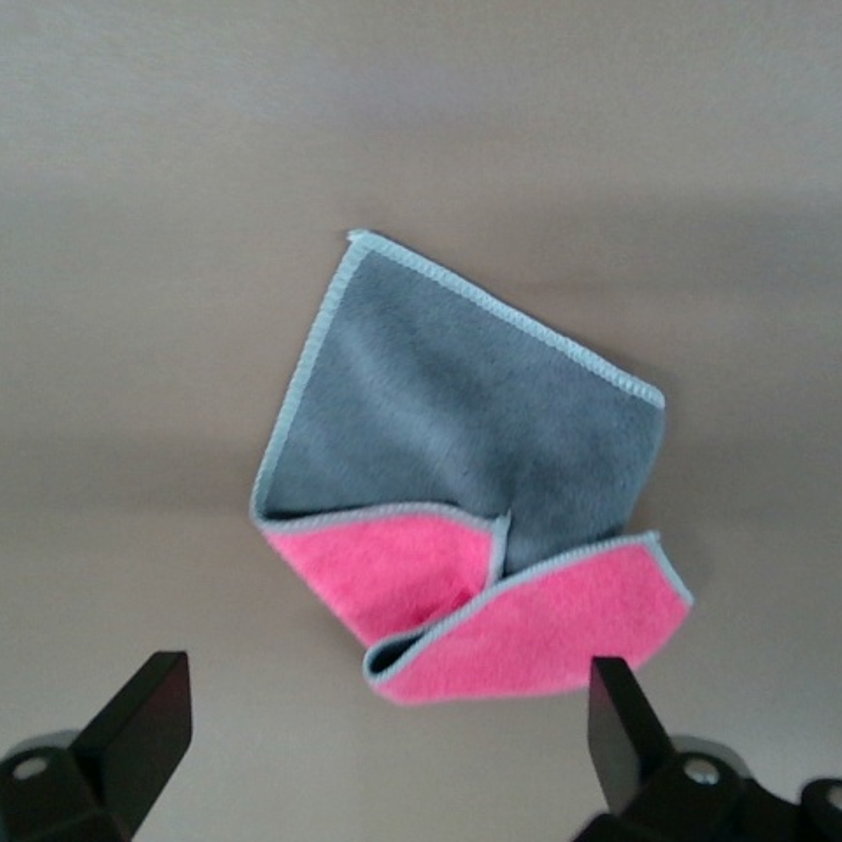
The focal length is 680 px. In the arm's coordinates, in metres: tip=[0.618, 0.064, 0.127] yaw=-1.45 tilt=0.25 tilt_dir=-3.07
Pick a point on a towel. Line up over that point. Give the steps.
Towel: pixel (458, 463)
Going straight down, the gripper lands at: (414, 460)
Offset right in the picture: about 0.018 m
Offset up in the picture: about 0.001 m
Picture right, in the arm's axes = (cos(yaw), sin(yaw)) = (cos(-1.45), sin(-1.45)) = (0.121, -0.993)
Picture up, in the arm's axes = (-sin(yaw), cos(yaw)) = (0.993, 0.121)
Move = offset right * picture right + offset up * picture up = 0.018 * (0.121, -0.993) + 0.001 * (0.993, 0.121) = (0.003, -0.018) m
New position = tip + move = (0.618, 0.064) + (0.003, -0.018) = (0.621, 0.046) m
Distance to move = sqrt(0.003^2 + (-0.018)^2) = 0.018 m
Lined up to begin with (within 0.02 m)? 0.018 < 0.02, so yes
